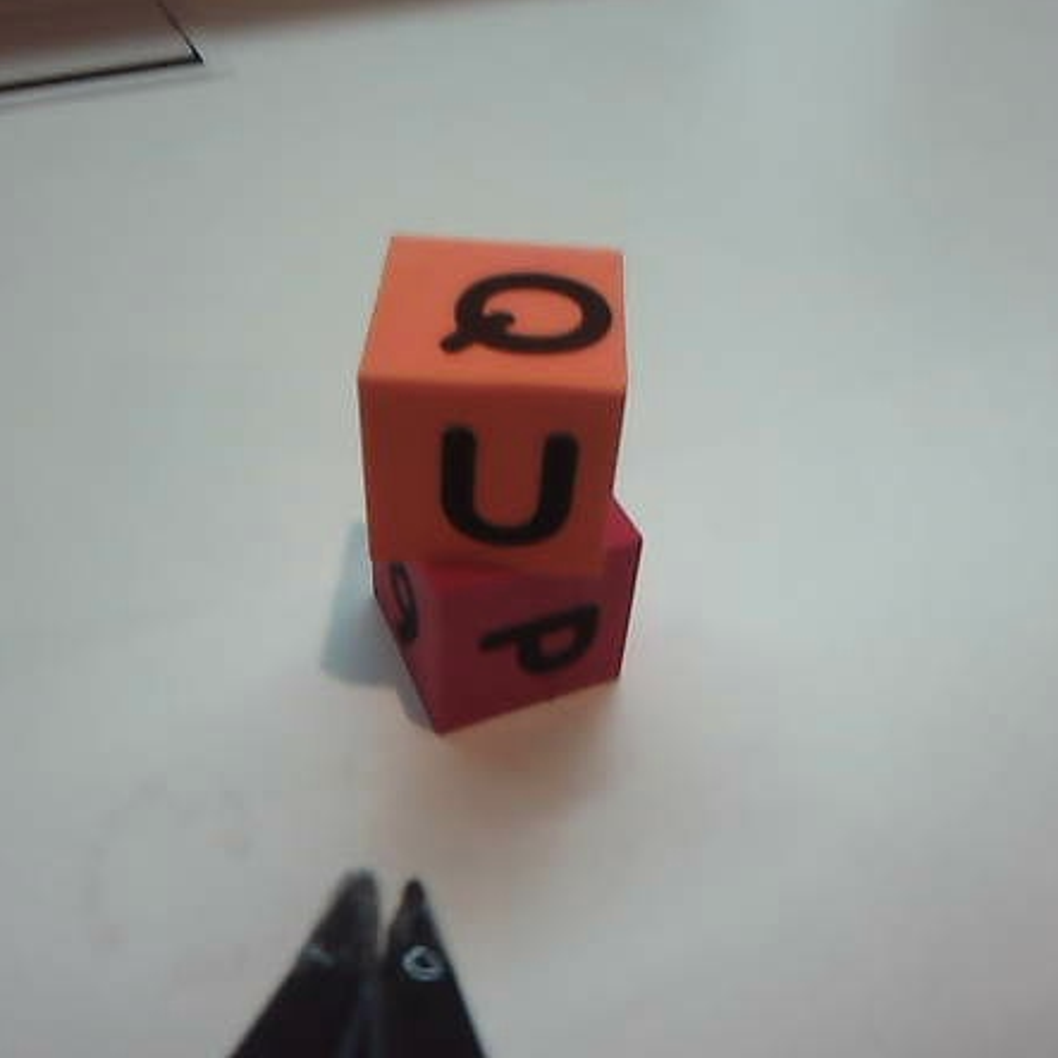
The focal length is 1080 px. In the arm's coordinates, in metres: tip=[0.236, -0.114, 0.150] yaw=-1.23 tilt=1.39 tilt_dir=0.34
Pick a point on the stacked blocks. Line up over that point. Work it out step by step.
Stacked blocks: at (497, 488)
Spot straight below the gripper: below the picture
Offset right in the picture ≈ 0.009 m
Offset up in the picture ≈ 0.124 m
Picture right, in the arm's axes = (cos(yaw), sin(yaw)) = (cos(-1.23), sin(-1.23)) = (0.334, -0.942)
Picture up, in the arm's axes = (-sin(yaw), cos(yaw)) = (0.942, 0.334)
Move = offset right × picture right + offset up × picture up = 0.009 × (0.334, -0.942) + 0.124 × (0.942, 0.334) = (0.120, 0.033) m
Goal = tip + move = (0.236, -0.114) + (0.120, 0.033) = (0.356, -0.081) m
Length of the move = √(0.120² + 0.033²) = 0.124 m
Lined up already (within 0.02 m)? 0.124 ≥ 0.02, so no
